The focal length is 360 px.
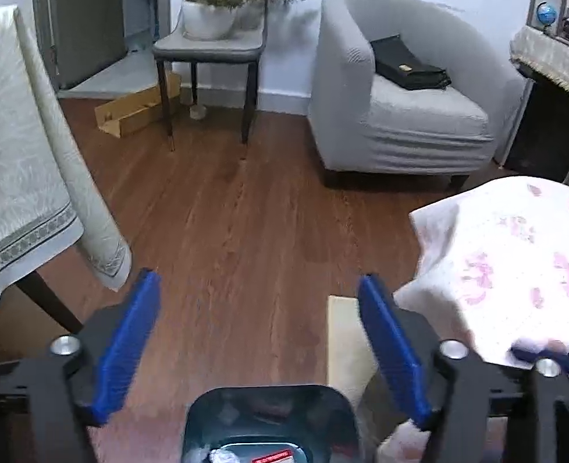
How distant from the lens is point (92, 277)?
87.5cm

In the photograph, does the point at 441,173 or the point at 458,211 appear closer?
the point at 458,211

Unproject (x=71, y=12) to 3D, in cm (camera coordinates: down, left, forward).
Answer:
(-131.9, 131.5, 161.0)

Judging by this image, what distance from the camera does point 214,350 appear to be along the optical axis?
0.78 meters

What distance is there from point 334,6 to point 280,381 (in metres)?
1.15

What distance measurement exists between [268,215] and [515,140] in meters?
1.26

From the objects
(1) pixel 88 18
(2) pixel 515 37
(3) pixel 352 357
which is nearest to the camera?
(3) pixel 352 357

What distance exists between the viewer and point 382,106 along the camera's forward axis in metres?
1.02

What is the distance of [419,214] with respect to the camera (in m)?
0.46

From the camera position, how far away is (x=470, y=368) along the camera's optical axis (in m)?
0.08

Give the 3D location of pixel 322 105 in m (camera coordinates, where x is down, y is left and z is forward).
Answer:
(-0.426, -0.133, 1.162)

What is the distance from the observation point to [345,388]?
732 mm

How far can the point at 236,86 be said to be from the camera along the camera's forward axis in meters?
1.65

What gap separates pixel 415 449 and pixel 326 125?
1022 millimetres

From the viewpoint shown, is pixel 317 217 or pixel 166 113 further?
pixel 166 113

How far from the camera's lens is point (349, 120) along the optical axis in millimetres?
1047

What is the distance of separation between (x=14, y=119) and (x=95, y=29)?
229.7 centimetres

